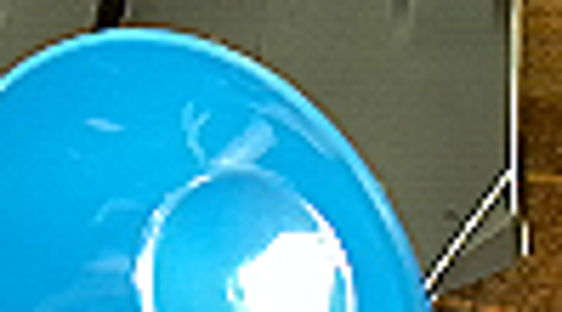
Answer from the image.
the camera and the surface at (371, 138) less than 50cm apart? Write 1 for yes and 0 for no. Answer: 1
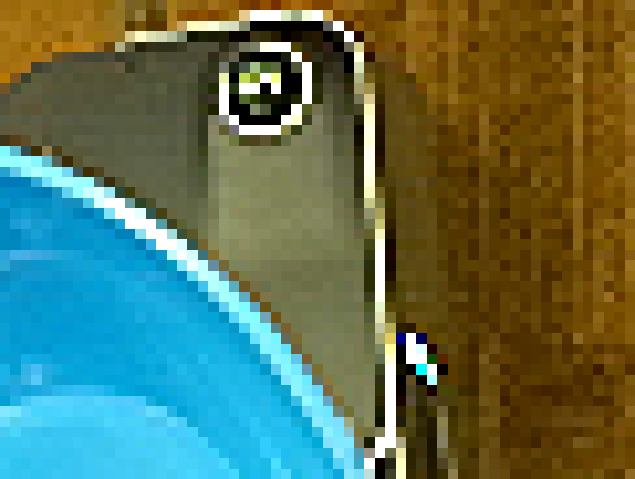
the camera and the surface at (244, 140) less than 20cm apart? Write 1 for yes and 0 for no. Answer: 0
